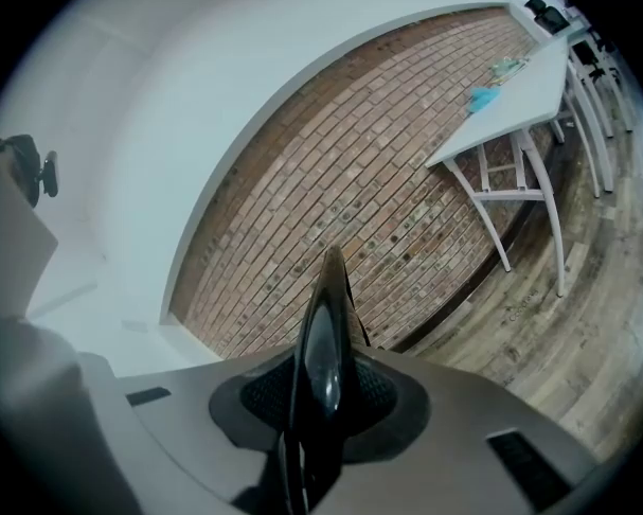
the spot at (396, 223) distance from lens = 0.678 m
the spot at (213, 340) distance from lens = 0.980 m
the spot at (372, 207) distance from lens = 0.674 m
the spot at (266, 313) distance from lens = 0.858 m
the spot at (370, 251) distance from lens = 0.722 m
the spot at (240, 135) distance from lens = 0.530 m
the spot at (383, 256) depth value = 0.721 m
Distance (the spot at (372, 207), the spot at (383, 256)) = 0.236 m
